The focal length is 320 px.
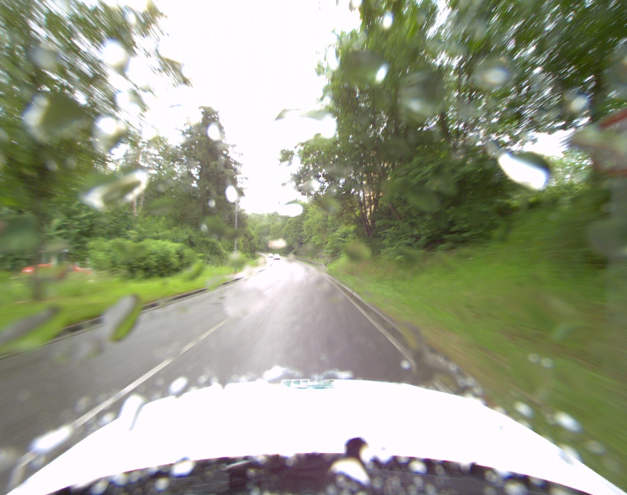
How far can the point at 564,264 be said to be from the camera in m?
8.75

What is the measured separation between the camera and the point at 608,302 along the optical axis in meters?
6.53

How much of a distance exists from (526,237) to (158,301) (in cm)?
1372

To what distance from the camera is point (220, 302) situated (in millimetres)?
11106

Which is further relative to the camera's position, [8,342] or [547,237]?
[547,237]

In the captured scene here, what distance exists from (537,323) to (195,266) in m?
28.7

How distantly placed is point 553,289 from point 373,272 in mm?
16185

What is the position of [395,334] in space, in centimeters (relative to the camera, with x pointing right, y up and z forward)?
(165, -174, 654)

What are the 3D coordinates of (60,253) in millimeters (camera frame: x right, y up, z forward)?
(-18362, -477, 22729)

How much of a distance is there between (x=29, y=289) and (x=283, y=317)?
7991 mm

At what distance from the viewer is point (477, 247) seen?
14.7m

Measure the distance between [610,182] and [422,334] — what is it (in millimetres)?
5720

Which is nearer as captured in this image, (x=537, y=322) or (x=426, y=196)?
(x=537, y=322)

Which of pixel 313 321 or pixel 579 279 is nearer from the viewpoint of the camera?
pixel 313 321

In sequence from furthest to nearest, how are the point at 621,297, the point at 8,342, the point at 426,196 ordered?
1. the point at 426,196
2. the point at 621,297
3. the point at 8,342

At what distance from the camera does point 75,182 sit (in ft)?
33.8

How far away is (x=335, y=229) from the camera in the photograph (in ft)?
162

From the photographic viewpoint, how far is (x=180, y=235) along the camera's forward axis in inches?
1450

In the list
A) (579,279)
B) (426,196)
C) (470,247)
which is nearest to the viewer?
(579,279)

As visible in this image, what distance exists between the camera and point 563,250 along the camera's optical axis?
887 cm

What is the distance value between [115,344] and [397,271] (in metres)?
16.6

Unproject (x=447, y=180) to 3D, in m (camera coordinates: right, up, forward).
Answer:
(5.73, 2.84, 14.18)

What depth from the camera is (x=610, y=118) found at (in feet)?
9.08
